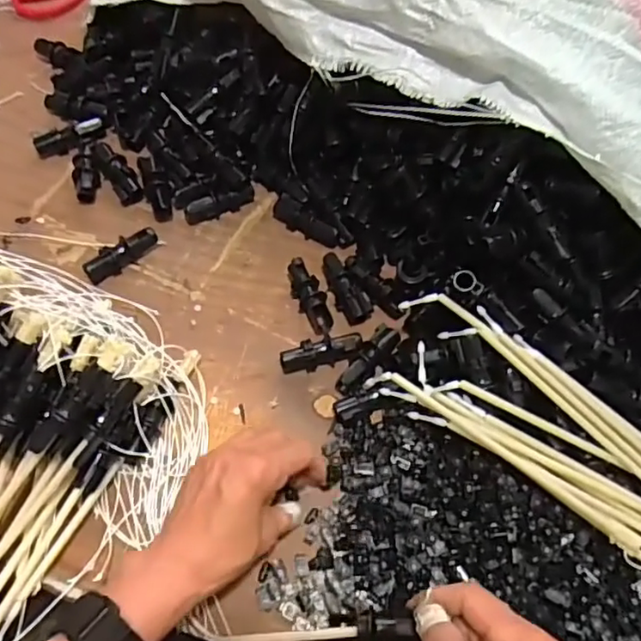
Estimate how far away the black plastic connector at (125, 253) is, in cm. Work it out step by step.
Edge pixels: (86, 276), (155, 232)
Physical size: about 7.1 cm
Apparent size = sqrt((155 - 86)^2 + (276 - 232)^2) = 82 px
Focal length: about 580 px
Depth = focal length * physical size / apparent size = 580 * 7.1 / 82 = 50.2 cm
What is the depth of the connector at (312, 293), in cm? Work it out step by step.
Edge pixels: (289, 263), (329, 336)
Physical size: about 7.1 cm
Apparent size = sqrt((329 - 289)^2 + (336 - 263)^2) = 83 px
Depth = focal length * physical size / apparent size = 580 * 7.1 / 83 = 49.6 cm
